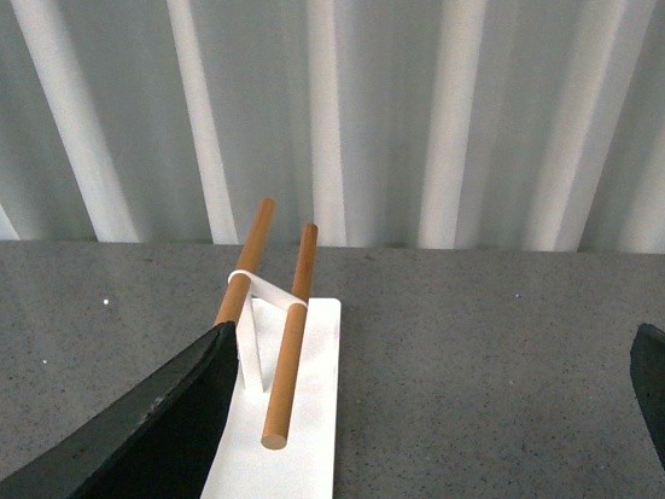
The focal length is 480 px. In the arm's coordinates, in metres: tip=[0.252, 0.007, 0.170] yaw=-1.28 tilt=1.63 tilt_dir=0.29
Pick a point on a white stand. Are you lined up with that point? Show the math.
White stand: at (256, 485)
Going straight down, the gripper lands: below the picture
Gap right in the picture: about -0.099 m
Gap up in the picture: about 0.163 m
Picture right, in the arm's axes = (cos(yaw), sin(yaw)) = (cos(-1.28), sin(-1.28)) = (0.287, -0.958)
Picture up, in the arm's axes = (-sin(yaw), cos(yaw)) = (0.958, 0.287)
Move = gap right * picture right + gap up * picture up = -0.099 * (0.287, -0.958) + 0.163 * (0.958, 0.287) = (0.128, 0.142) m
New position = tip + move = (0.252, 0.007) + (0.128, 0.142) = (0.380, 0.149) m
Distance to move = sqrt(0.128^2 + 0.142^2) = 0.191 m
Lined up (within 0.02 m)? 0.191 >= 0.02, so no
